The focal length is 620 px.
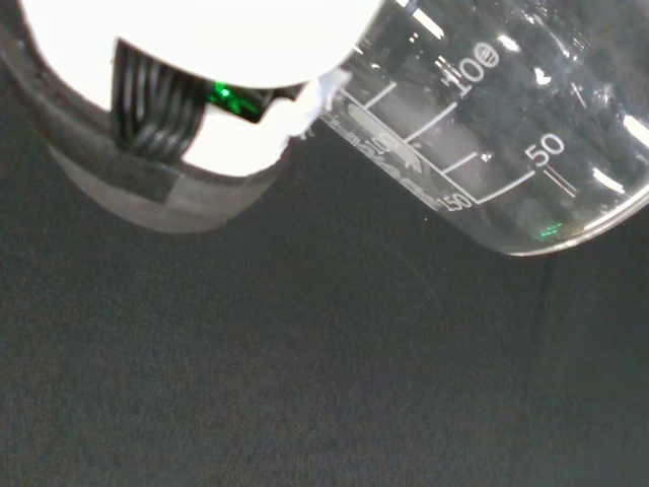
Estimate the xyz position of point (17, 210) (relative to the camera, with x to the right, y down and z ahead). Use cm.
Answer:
(-11.2, -1.2, 22.6)

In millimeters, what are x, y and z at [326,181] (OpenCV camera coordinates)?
(-1, -29, 278)

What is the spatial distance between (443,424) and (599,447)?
0.11 meters

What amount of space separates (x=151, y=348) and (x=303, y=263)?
73mm

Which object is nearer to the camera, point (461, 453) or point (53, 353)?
point (53, 353)

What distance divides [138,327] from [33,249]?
4.8 cm

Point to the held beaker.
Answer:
(487, 123)

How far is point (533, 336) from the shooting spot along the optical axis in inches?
13.13

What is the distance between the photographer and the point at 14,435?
0.23 metres

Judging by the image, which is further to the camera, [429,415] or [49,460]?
[429,415]

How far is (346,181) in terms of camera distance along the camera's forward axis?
0.28 metres

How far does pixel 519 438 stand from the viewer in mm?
331

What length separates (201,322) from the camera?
0.26m

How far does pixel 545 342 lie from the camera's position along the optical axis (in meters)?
0.34

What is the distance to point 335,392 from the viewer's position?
28.4 cm

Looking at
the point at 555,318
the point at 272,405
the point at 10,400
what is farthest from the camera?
the point at 555,318

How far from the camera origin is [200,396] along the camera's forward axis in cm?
25.7

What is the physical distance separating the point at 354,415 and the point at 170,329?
0.10 meters
